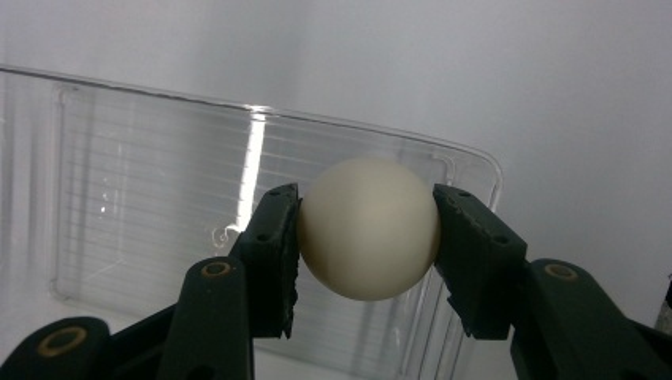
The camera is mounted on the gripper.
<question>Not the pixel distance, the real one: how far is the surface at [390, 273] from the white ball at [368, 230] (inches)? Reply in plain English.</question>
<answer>The Euclidean distance from the surface at [390, 273] to the white ball at [368, 230] measures 0.5 inches.</answer>
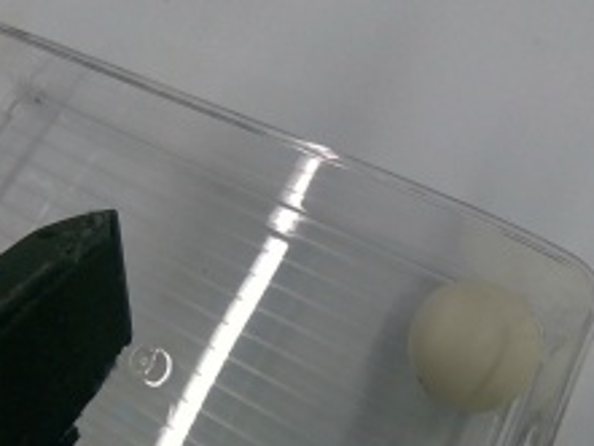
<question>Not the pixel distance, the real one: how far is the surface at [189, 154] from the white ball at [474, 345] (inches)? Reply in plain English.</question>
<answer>The Euclidean distance from the surface at [189, 154] to the white ball at [474, 345] measures 5.7 inches.</answer>
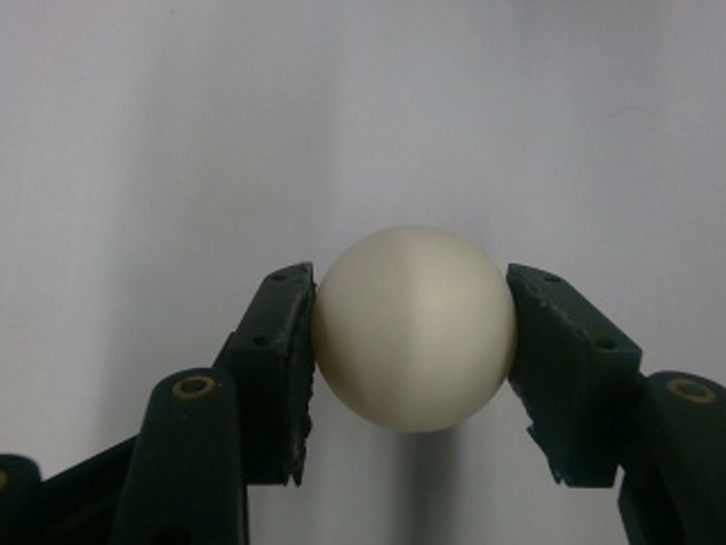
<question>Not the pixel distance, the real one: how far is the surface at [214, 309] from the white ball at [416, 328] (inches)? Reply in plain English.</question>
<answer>The Euclidean distance from the surface at [214, 309] to the white ball at [416, 328] measures 3.9 inches.</answer>
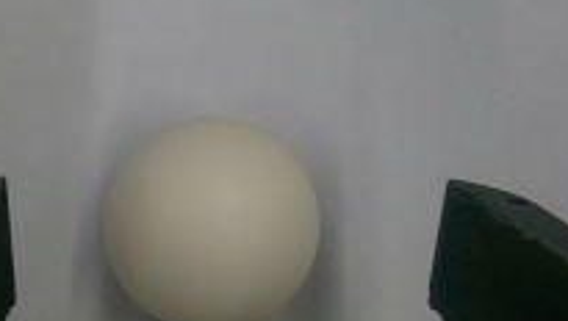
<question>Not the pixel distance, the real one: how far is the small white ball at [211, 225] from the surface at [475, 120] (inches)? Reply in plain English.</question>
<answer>The Euclidean distance from the small white ball at [211, 225] to the surface at [475, 120] measures 3.1 inches.</answer>
